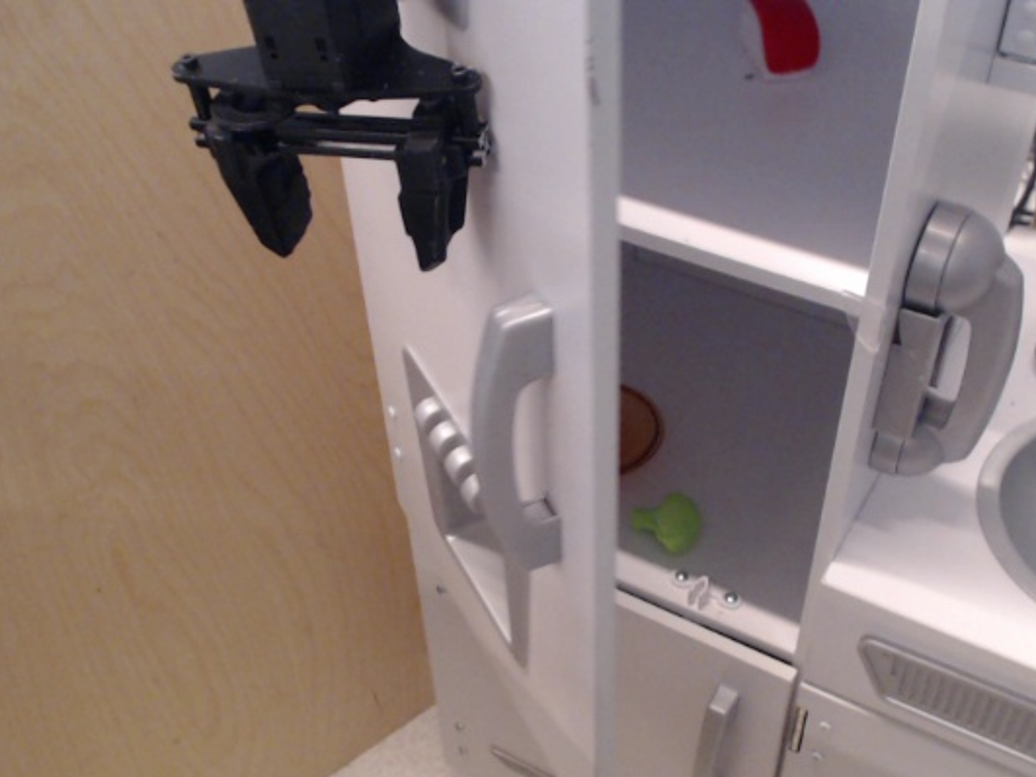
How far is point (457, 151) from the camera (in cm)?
37.2
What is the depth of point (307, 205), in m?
0.426
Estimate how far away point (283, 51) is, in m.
0.352
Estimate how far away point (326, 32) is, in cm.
34.3
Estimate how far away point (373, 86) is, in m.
0.360
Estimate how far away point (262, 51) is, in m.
0.354
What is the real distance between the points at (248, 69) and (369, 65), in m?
0.039
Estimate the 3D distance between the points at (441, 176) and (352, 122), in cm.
3.8
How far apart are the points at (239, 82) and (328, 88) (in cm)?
3.2
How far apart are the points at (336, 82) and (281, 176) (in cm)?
5.9
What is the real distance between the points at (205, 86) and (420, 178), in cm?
7.9
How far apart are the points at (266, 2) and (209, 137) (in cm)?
5.6
